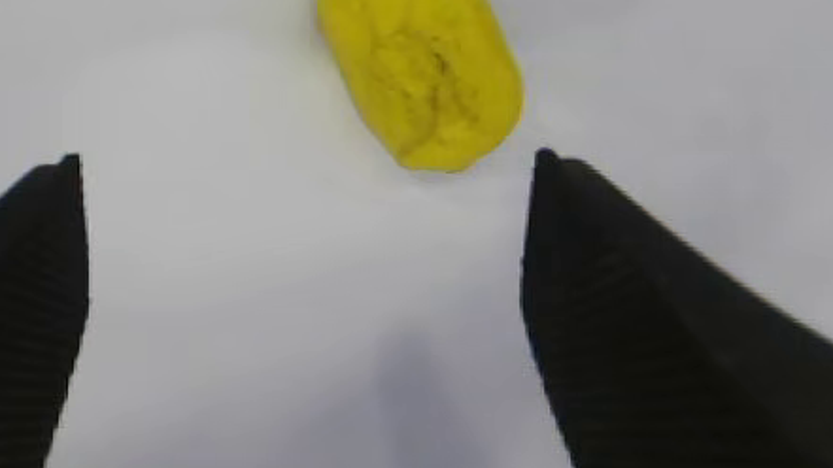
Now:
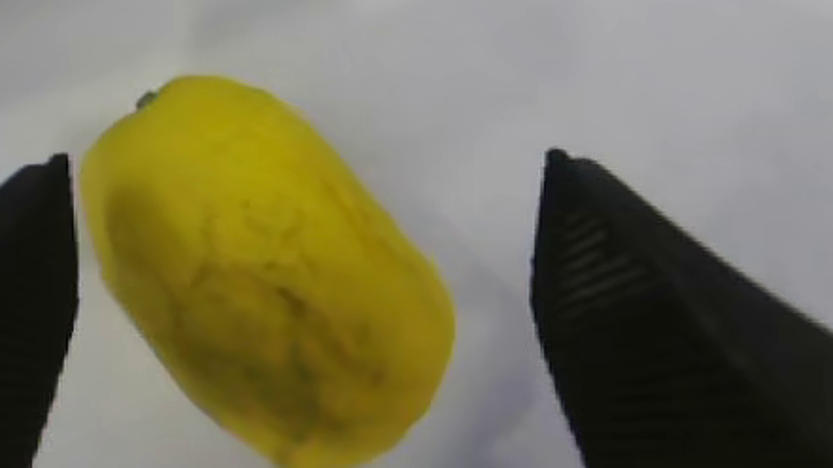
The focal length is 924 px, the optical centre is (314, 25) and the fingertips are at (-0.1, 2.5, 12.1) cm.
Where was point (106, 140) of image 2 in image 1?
out of view
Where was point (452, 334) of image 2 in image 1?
[519, 111]
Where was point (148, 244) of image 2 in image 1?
[372, 4]
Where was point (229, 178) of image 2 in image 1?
out of view
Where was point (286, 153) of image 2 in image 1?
out of view
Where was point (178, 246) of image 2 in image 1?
[389, 11]
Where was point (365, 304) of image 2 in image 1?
[480, 77]
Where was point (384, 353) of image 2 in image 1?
[481, 108]
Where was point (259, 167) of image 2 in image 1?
out of view
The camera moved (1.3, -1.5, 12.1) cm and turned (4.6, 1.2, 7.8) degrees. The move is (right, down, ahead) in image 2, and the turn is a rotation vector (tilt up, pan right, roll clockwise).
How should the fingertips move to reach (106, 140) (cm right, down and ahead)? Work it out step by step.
Match in image 1: out of view, so can't triangulate
Estimated depth ≈ 15.1 cm
Right of the camera = (x - centre x) * depth / focal length = (106 - 314) * 15.1 / 924 = -3.4 cm
Down from the camera = (y - centre y) * depth / focal length = (140 - 25) * 15.1 / 924 = 1.9 cm
Offset = (right, down, depth) - fingertips = (-3.4, 1.9, 15.1) - (-0.1, 2.5, 12.1) = (-3.3, -0.6, 3.0) cm
Between the fingers? no
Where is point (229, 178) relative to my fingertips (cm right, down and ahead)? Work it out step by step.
Match in image 1: out of view, so can't triangulate
Estimated depth ≈ 13.8 cm
Right of the camera = (x - centre x) * depth / focal length = (229 - 314) * 13.8 / 924 = -1.3 cm
Down from the camera = (y - centre y) * depth / focal length = (178 - 25) * 13.8 / 924 = 2.3 cm
Offset = (right, down, depth) - fingertips = (-1.3, 2.3, 13.8) - (-0.1, 2.5, 12.1) = (-1.2, -0.2, 1.7) cm
Between the fingers? no
